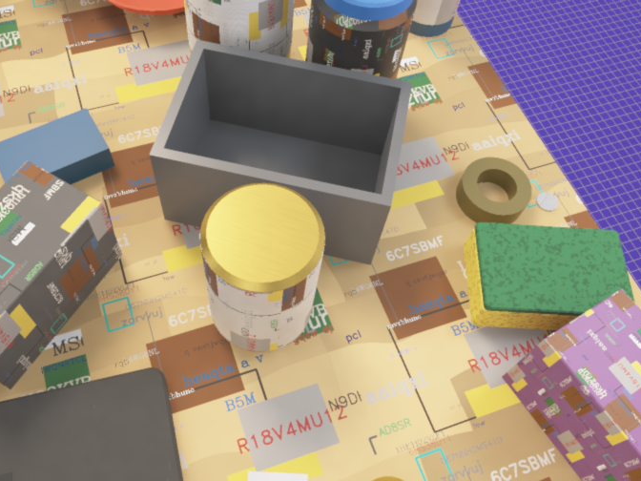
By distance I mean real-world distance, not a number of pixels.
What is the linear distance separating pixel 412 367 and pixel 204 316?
15.3cm

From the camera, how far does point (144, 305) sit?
46.1cm

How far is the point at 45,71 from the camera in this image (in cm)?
56.0

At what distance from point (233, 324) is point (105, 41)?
0.33 metres

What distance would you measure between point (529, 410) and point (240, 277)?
0.23 metres

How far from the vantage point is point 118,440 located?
40.3cm

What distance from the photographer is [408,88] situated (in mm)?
473

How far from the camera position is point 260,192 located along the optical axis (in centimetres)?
38.7

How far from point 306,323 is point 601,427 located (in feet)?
0.64

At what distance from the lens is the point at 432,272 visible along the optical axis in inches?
19.56

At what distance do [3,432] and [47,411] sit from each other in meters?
0.03

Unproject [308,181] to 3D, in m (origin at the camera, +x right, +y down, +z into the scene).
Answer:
(-0.008, -0.039, 0.425)

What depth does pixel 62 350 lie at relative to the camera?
439 millimetres

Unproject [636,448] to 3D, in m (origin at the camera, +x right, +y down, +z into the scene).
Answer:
(0.176, 0.115, 0.366)

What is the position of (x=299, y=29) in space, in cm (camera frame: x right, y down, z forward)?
(-2.1, -20.2, 61.2)

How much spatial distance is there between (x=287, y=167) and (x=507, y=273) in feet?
0.63

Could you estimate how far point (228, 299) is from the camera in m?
0.38

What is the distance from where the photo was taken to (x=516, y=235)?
1.568ft
